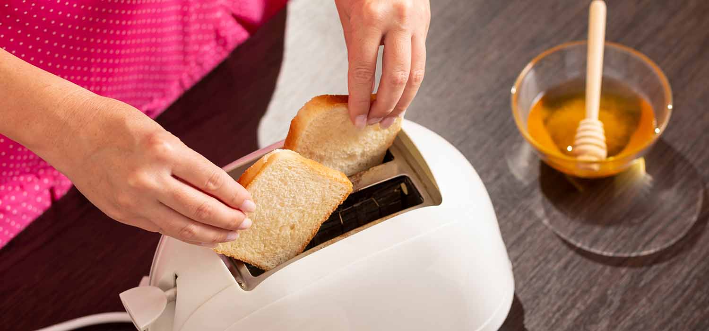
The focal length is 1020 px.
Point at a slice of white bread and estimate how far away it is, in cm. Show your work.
Position in the image: (285, 207)
Edges: (242, 260), (319, 164)
Apparent size = sqrt((319 - 242)^2 + (260 - 164)^2) = 123 px
Physical size: about 7.8 cm
Depth = focal length * physical size / apparent size = 1020 * 7.8 / 123 = 64.7 cm
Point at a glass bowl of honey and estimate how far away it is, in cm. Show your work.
Position in the image: (566, 108)
Edges: (513, 106), (671, 107)
Apparent size = sqrt((671 - 513)^2 + (107 - 106)^2) = 158 px
Physical size: about 13.1 cm
Depth = focal length * physical size / apparent size = 1020 * 13.1 / 158 = 84.6 cm
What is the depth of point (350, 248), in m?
0.63
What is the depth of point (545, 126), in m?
0.83
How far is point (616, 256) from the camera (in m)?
0.79
